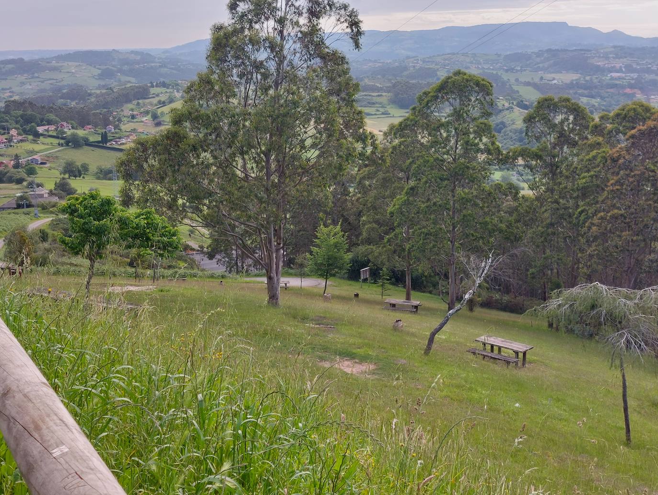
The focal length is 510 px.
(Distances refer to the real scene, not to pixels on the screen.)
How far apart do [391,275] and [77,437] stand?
127 feet

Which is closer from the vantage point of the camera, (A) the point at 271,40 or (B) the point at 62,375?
(B) the point at 62,375

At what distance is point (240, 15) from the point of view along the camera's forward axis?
59.6 ft

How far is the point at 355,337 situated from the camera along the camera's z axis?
1517cm

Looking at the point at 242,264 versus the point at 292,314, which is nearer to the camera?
the point at 292,314

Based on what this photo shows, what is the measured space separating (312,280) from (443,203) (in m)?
13.3

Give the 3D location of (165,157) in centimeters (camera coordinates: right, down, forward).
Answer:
(-544, -300, 1705)

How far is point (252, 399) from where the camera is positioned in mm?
3245

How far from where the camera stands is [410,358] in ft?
44.6

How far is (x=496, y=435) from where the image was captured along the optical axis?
845 cm

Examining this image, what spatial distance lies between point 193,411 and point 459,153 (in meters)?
26.7

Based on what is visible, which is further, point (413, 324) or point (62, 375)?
point (413, 324)

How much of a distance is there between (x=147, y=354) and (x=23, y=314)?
1.18 m

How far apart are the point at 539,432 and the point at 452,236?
740 inches

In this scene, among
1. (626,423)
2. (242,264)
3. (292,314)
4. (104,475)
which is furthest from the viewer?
(242,264)

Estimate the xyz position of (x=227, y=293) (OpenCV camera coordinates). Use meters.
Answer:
(-1.67, 0.75, 8.41)

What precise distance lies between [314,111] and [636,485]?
1397 cm

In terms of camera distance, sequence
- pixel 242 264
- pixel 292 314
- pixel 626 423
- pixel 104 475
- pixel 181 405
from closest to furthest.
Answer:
pixel 104 475, pixel 181 405, pixel 626 423, pixel 292 314, pixel 242 264

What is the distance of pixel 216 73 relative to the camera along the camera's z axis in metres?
18.1

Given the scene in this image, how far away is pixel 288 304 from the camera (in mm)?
20017

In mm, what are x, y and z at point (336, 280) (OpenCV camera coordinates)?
(566, 2511, 38970)

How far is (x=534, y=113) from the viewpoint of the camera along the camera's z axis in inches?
1158

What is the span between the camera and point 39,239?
31313 mm
